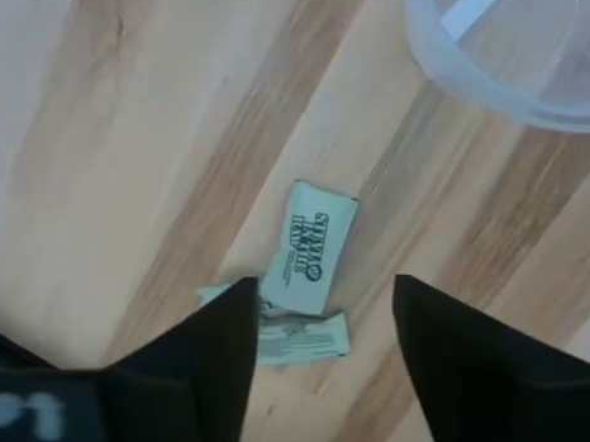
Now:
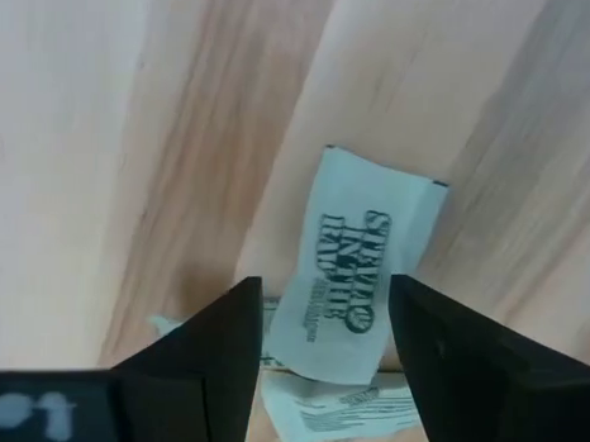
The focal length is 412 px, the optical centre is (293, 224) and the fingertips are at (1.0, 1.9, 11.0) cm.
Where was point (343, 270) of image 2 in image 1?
[304, 245]
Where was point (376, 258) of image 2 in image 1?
[321, 238]
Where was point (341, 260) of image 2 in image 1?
[303, 239]
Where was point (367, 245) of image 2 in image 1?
[316, 231]
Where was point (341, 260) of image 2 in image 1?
[303, 239]
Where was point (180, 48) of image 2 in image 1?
[223, 124]
